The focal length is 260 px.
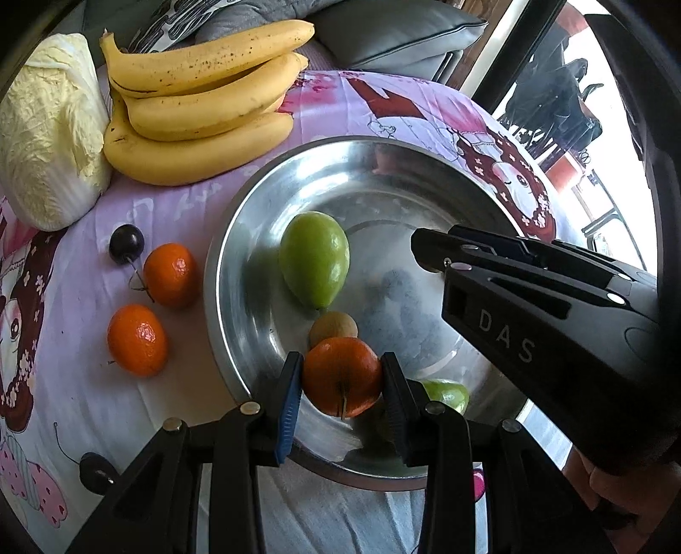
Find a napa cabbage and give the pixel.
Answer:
[51,128]

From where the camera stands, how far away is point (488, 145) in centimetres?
27.7

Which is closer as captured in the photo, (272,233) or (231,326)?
(231,326)

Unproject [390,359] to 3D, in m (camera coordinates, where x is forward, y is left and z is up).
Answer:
(0.111, -0.023, -0.029)

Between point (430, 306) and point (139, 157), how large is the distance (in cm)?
24.4

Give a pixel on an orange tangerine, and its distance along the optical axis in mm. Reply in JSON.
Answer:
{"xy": [341, 382], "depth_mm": 103}

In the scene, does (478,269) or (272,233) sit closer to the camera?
(478,269)

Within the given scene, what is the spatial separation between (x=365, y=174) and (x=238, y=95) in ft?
0.394

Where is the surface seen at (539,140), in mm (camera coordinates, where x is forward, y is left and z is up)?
(739, -878, 666)

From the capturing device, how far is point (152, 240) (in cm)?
14.7

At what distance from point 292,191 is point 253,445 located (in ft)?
0.493

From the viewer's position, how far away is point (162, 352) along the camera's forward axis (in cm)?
11.4

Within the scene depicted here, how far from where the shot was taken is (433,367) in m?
0.158

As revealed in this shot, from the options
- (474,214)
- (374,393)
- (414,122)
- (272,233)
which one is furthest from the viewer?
(414,122)

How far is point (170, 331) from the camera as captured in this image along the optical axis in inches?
5.18

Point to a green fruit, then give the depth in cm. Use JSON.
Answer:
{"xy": [315, 258], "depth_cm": 13.3}

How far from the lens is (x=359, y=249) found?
0.178 meters

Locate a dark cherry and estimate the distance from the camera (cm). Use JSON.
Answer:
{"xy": [127, 244], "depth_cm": 12.8}

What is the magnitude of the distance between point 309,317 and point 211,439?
95mm

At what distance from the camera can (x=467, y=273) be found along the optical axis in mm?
70

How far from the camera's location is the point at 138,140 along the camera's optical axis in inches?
5.03

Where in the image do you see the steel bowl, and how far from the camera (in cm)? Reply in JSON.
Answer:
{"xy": [238, 222], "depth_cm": 13.4}
